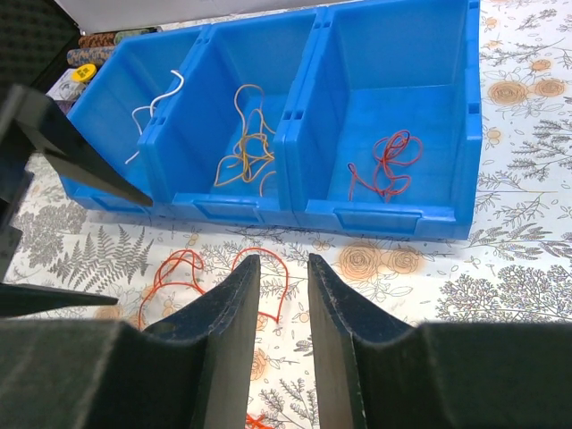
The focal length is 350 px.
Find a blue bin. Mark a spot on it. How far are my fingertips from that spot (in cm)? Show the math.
Where the fingertips would meet: pixel (283, 263), depth ≈ 14.9 cm
Blue bin: pixel (394, 67), depth ≈ 42.1 cm
Ahead = object depth - fingertip depth = 42.1 - 14.9 = 27.2 cm
Right of the fingertips ≈ 13.2 cm
Down from the fingertips ≈ -20.1 cm
Straight-line distance = √(ahead² + right² + down²) = √(27.2² + 13.2² + (-20.1)²) = 36.3 cm
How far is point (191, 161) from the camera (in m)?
0.41
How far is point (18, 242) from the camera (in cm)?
25.5
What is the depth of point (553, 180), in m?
0.33
